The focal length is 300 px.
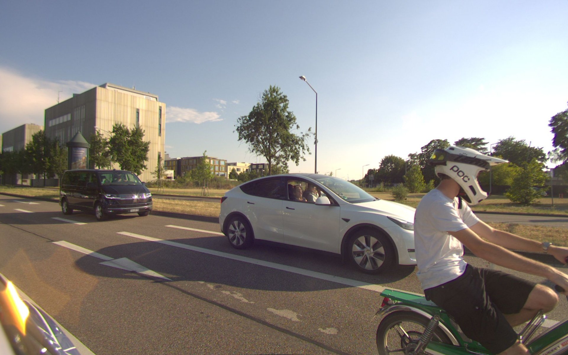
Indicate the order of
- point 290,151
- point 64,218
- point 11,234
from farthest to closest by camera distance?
point 290,151
point 64,218
point 11,234

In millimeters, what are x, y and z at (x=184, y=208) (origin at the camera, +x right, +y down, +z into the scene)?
(-4631, 1500, 14391)

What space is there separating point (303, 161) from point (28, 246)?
23.7m

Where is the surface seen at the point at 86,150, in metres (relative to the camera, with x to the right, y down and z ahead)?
(-16.13, -2.09, 24.68)

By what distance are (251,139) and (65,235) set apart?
78.3 ft

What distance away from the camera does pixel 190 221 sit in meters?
11.0

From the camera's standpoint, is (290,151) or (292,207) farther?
(290,151)

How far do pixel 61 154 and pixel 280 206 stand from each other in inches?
3051

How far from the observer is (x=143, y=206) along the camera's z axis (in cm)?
1166

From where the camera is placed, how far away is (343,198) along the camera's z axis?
505 cm

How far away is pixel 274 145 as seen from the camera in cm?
3055

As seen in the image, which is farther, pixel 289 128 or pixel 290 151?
pixel 289 128

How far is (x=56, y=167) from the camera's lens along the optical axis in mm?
63156

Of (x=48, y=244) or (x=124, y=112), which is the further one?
(x=124, y=112)

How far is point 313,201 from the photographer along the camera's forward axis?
18.0 feet

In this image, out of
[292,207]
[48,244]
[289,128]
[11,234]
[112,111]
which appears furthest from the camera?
[112,111]

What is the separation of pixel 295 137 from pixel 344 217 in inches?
913

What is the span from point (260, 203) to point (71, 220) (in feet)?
30.6

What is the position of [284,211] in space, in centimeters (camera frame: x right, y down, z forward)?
(9, 64, 559)

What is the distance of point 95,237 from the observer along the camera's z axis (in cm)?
797

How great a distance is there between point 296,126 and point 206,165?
12.2 m

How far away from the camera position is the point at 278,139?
95.3 ft

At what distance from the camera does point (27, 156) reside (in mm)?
66747
